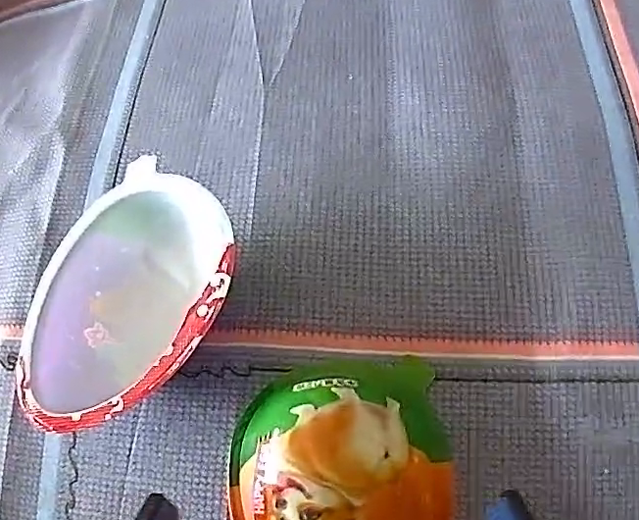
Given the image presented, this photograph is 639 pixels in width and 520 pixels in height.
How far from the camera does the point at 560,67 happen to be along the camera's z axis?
17.9 centimetres

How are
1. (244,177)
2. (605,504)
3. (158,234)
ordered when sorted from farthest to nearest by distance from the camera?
1. (244,177)
2. (158,234)
3. (605,504)

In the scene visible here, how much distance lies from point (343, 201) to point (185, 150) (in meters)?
0.055

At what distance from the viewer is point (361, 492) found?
115mm

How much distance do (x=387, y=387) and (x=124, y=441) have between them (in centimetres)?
7.2

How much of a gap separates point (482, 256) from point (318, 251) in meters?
0.044

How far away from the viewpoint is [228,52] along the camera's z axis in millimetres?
203

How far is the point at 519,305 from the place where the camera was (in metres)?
0.148

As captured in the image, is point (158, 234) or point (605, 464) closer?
point (605, 464)

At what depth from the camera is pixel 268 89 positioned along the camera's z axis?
19.1 cm

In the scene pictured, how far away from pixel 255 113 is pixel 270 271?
56 mm

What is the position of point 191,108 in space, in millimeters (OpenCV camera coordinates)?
(-42, -51, 194)

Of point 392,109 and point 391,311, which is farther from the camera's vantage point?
point 392,109

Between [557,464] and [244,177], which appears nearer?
[557,464]

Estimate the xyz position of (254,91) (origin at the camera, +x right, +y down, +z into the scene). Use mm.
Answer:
(-21, -56, 192)

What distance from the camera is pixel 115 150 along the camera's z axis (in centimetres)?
19.2

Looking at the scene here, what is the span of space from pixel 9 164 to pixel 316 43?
11.8 centimetres

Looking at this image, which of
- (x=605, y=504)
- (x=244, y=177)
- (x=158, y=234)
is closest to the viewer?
(x=605, y=504)

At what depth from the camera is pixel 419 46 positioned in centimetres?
19.0

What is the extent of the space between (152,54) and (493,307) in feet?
0.496

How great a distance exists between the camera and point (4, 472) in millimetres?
151

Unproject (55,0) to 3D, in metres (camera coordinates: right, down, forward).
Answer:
(-0.121, -0.124, 0.243)

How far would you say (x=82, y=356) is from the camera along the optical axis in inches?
5.72
